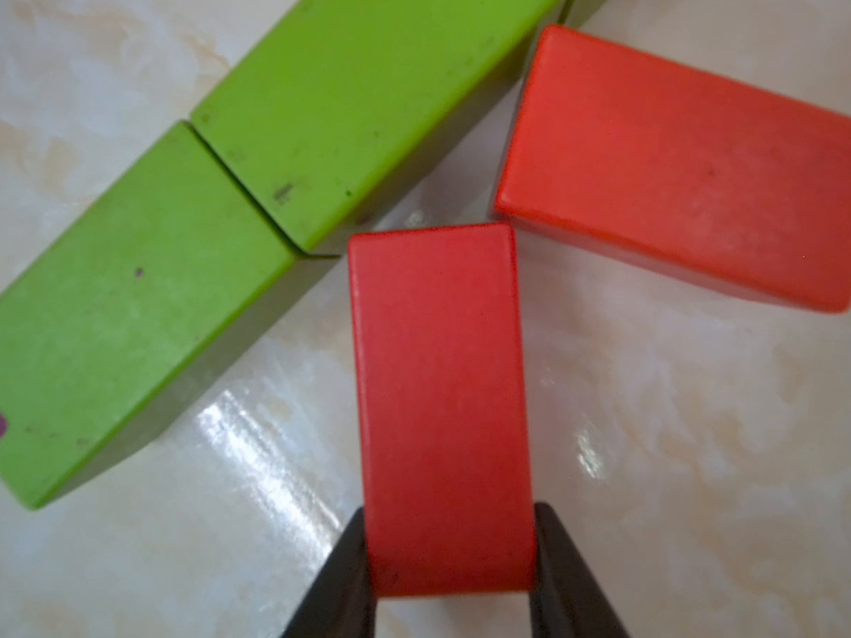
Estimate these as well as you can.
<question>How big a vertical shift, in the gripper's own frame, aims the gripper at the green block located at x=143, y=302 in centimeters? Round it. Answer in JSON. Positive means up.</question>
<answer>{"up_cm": 5}</answer>
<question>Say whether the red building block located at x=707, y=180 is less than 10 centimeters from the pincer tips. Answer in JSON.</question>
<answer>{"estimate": true}</answer>
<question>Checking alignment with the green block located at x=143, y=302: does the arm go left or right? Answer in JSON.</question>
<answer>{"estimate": "left"}</answer>
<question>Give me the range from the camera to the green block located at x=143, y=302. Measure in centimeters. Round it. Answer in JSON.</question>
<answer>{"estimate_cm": 8}</answer>
